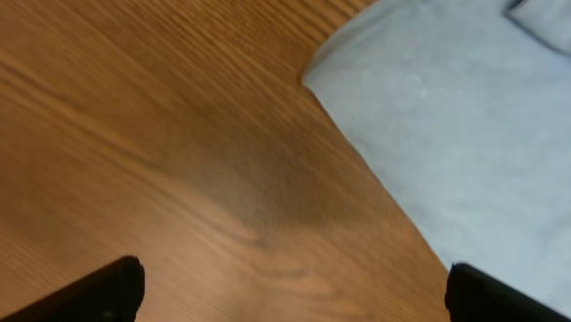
From the lens, pixel (107, 151) is about 227 mm away.
The camera sees pixel (110, 69) at a depth of 212 mm.
Out of pixel (437, 268) and pixel (513, 119), closest to the camera is pixel (513, 119).
Between pixel (37, 245) and pixel (145, 58), the greater distance from the camera belongs to pixel (37, 245).
The range from the camera to pixel (459, 259) is 215 mm.
Pixel (37, 245) and pixel (145, 58) sit about 175 mm from each other.
